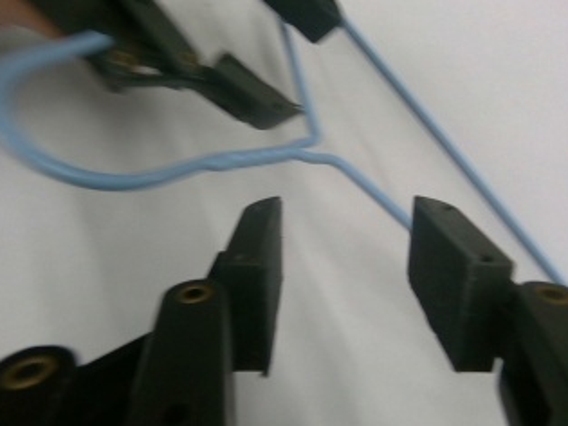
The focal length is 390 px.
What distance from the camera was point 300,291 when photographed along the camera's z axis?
0.189 meters

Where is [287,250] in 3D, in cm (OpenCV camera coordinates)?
(0.2, 1.8, 19.6)

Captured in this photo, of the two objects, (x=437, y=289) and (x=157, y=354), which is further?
(x=437, y=289)

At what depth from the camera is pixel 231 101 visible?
154mm

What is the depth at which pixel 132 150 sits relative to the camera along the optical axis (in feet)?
0.720

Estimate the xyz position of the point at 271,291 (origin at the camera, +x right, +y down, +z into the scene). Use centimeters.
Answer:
(-0.2, 1.6, 8.0)

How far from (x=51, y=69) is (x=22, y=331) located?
150 millimetres

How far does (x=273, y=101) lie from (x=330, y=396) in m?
0.128

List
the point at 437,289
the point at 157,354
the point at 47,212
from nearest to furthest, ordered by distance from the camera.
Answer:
the point at 157,354
the point at 437,289
the point at 47,212

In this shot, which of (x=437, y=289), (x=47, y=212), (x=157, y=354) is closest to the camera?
(x=157, y=354)

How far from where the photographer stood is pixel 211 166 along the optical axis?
212 mm

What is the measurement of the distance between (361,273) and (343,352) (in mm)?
38

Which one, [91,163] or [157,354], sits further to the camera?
[91,163]

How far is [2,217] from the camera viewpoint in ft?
0.683

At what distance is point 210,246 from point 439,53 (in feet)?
0.596

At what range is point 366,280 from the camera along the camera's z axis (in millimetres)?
189

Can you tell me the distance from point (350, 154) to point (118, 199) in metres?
0.125

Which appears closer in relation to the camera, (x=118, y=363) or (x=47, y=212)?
(x=118, y=363)

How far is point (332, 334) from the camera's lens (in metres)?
0.181

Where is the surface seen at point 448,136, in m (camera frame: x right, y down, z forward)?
(0.094, -0.044, 0.216)

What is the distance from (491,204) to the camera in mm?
201

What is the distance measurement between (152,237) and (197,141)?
2.28 inches

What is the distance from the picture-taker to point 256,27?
248 mm
